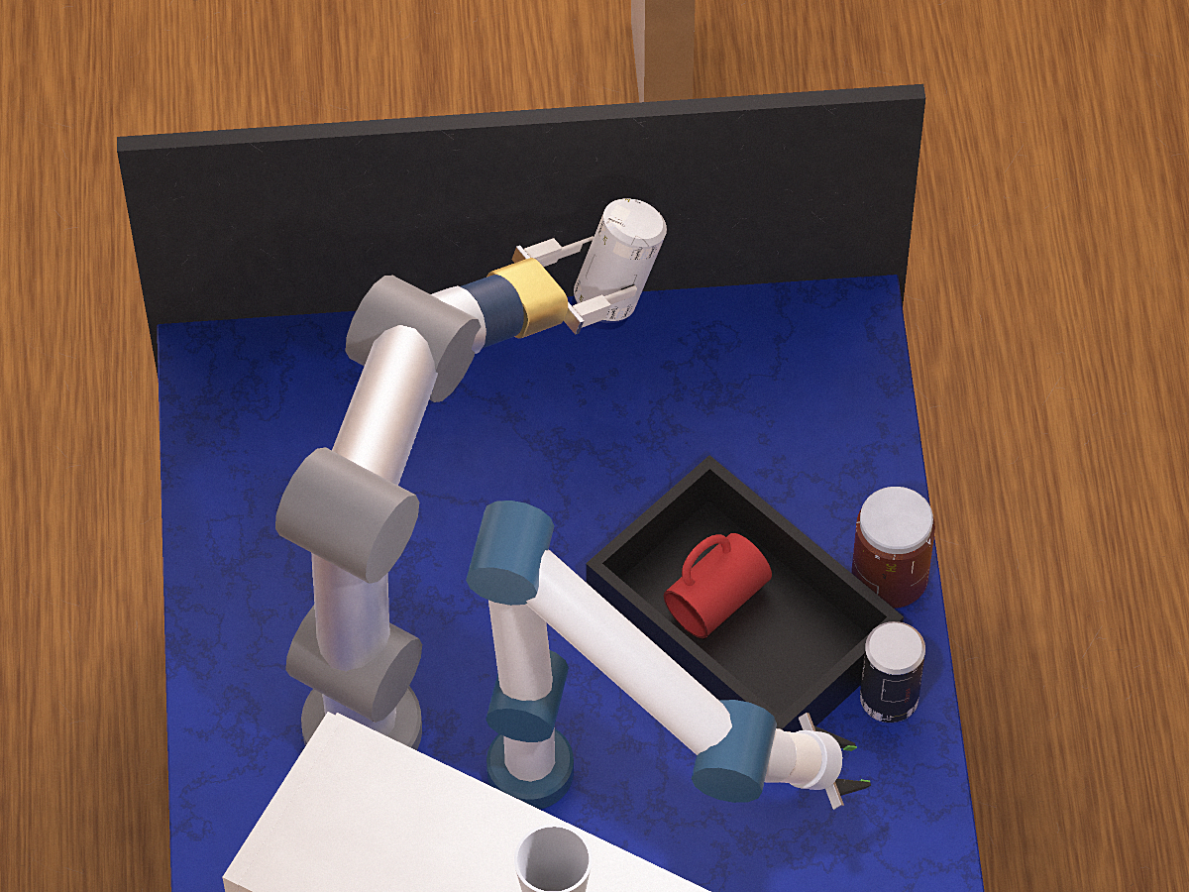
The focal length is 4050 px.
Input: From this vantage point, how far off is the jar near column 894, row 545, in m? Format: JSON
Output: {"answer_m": 4.48}
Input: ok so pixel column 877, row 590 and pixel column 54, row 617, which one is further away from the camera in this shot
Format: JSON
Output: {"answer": "pixel column 54, row 617"}
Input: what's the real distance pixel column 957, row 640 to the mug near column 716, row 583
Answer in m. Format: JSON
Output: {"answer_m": 0.91}
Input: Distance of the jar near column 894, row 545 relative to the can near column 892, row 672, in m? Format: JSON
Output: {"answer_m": 0.15}
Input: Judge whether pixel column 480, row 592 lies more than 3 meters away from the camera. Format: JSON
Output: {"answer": true}
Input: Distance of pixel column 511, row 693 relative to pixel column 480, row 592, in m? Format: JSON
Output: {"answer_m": 0.23}
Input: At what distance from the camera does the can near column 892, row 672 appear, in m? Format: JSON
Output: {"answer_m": 4.42}
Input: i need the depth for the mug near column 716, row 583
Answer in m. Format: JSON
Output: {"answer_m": 4.53}
